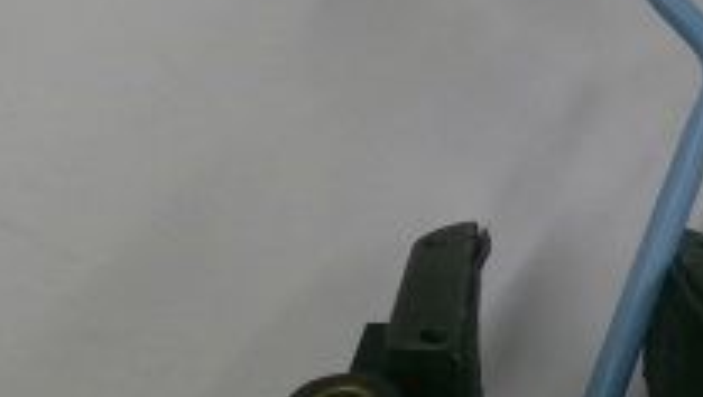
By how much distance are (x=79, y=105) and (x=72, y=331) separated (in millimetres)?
48

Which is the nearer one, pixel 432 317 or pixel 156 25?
pixel 432 317

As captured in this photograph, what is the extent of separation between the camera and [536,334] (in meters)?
0.119

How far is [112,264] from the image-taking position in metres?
0.147

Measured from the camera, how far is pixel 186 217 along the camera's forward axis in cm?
14.7

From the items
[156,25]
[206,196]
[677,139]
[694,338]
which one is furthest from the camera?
[156,25]

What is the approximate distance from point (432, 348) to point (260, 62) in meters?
0.098

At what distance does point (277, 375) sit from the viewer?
12.9 centimetres

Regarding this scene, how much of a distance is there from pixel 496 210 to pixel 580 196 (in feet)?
0.050

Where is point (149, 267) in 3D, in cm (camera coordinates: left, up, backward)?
(3.7, -1.3, -14.5)

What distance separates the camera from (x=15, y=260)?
15.3cm

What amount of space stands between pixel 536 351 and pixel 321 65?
0.238 ft

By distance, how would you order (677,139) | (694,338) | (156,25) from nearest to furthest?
1. (694,338)
2. (677,139)
3. (156,25)

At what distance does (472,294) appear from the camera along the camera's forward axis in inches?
3.40

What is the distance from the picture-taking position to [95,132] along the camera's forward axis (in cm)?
16.1

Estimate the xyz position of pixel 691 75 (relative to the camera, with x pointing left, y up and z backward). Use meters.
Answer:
(-0.063, 0.023, -0.129)

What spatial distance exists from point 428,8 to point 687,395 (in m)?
0.099

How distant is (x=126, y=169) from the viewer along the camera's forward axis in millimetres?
155

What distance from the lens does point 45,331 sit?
0.145 meters

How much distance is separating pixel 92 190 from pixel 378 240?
0.195ft

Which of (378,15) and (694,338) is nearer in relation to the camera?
(694,338)

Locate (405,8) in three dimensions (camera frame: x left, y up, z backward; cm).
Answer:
(-1.2, 3.9, -15.3)

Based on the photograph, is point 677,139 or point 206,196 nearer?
point 677,139
